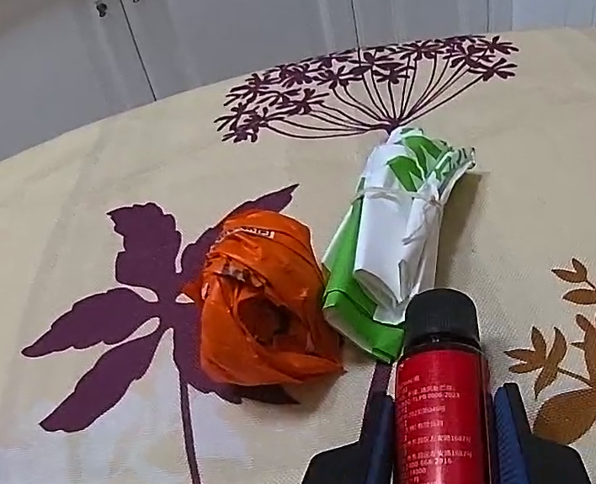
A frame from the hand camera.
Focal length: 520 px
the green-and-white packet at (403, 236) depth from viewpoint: 0.15m
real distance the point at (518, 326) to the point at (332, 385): 0.06m
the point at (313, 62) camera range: 0.30m
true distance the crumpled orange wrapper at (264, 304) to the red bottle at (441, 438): 0.06m
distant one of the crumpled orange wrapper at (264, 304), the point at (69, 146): the point at (69, 146)
